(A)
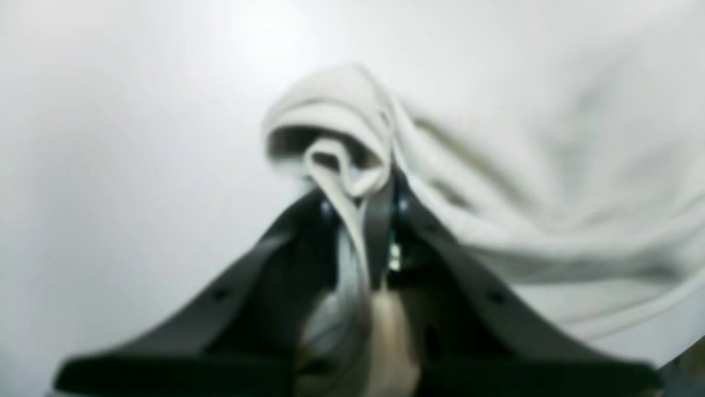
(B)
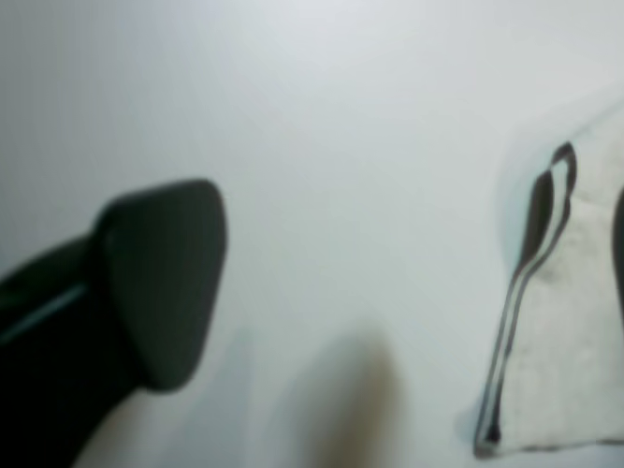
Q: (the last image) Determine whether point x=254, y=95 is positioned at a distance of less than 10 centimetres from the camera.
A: no
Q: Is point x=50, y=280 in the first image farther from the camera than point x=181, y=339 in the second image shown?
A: yes
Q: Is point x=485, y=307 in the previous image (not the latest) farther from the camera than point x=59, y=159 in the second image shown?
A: no
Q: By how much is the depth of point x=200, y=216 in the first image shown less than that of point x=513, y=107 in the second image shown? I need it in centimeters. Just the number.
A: 7.3
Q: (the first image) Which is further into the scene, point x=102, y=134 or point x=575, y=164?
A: point x=575, y=164
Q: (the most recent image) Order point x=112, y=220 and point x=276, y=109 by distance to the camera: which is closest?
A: point x=112, y=220
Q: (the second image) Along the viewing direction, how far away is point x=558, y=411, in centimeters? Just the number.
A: 22.5
